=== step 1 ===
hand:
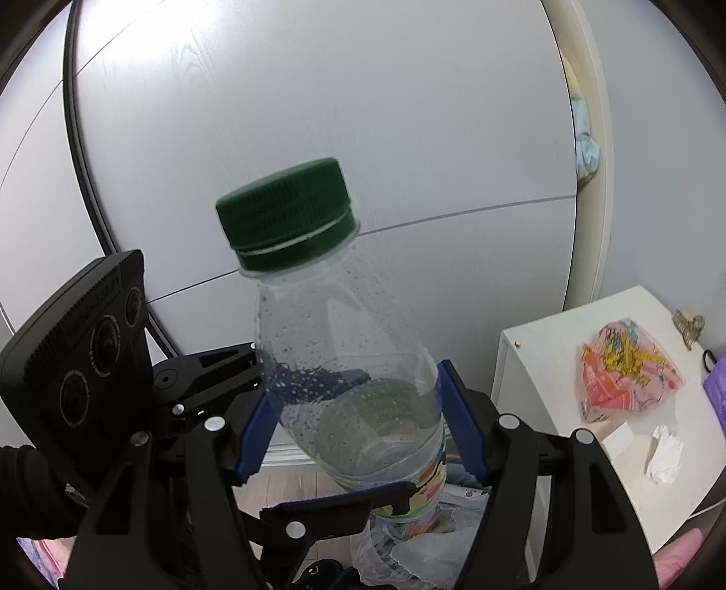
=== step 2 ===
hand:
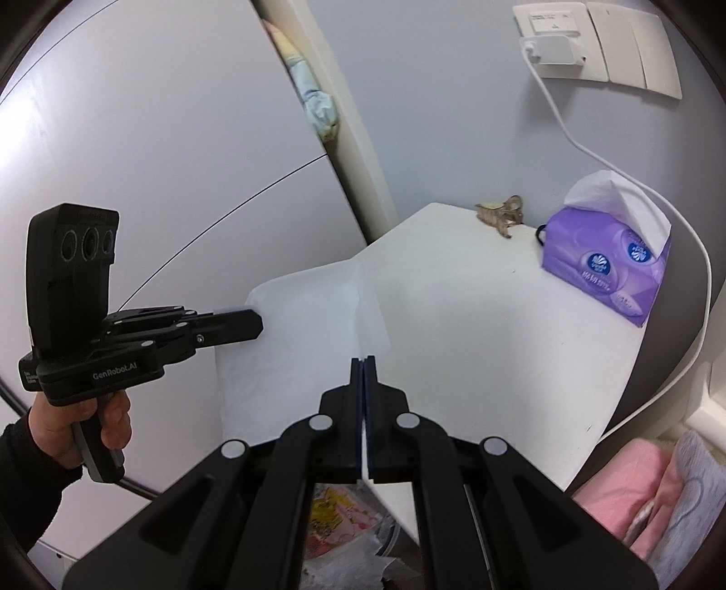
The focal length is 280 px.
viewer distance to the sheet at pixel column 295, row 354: 16cm
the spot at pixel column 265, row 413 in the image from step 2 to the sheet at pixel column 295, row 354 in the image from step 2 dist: 4cm
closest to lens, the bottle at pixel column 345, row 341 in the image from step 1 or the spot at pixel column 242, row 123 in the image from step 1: the bottle at pixel column 345, row 341 in the image from step 1
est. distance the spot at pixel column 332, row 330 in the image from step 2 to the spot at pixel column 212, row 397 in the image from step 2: 48cm
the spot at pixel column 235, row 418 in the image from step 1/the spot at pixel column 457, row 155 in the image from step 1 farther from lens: the spot at pixel column 457, row 155 in the image from step 1
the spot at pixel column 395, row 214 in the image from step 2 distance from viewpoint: 54cm
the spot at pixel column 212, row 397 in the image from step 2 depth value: 50cm
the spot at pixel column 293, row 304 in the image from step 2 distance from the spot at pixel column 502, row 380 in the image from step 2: 17cm
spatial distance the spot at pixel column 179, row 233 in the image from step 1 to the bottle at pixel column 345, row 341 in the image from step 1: 40cm
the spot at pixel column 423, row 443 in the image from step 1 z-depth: 10cm
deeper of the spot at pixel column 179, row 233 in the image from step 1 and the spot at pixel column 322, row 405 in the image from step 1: the spot at pixel column 179, row 233 in the image from step 1
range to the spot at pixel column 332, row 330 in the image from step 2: 17cm
